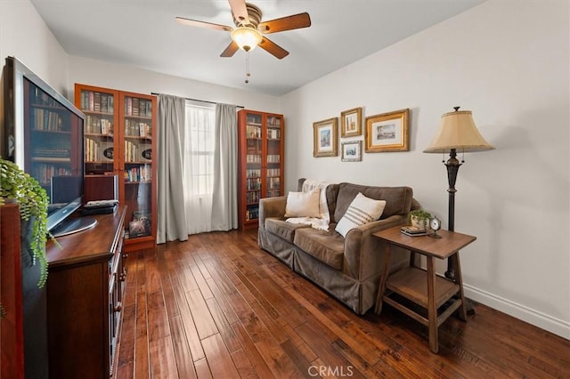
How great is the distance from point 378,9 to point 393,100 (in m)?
0.90

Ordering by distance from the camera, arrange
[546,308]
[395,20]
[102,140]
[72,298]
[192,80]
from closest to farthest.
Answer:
[72,298]
[546,308]
[395,20]
[102,140]
[192,80]

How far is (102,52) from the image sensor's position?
271 cm

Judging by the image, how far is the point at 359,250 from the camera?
5.73 ft

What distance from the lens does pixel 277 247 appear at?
2.71 meters

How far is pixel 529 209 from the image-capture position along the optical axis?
1.72 m

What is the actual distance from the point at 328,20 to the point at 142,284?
3.01 metres

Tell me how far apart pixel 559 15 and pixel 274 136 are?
3.35 metres

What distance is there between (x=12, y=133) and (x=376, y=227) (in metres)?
2.26

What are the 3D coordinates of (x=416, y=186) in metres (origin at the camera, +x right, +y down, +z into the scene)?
(1.36, -0.03, 2.38)

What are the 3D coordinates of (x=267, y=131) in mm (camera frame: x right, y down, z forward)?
(-310, -1041, 4102)

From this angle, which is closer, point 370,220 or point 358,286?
point 358,286

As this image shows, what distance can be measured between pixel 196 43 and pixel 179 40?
0.17m

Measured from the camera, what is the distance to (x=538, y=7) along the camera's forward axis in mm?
1636

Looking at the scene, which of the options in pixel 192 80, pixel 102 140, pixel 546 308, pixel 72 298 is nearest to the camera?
pixel 72 298

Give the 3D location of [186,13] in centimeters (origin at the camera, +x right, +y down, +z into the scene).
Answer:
(-88, -157, 204)

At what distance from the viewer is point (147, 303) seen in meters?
1.89

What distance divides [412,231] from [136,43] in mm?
3300

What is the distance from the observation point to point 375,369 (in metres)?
1.30

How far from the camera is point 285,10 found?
199 cm

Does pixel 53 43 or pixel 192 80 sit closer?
pixel 53 43

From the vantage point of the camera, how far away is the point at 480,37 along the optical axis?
1.91 metres

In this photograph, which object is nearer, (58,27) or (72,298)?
(72,298)
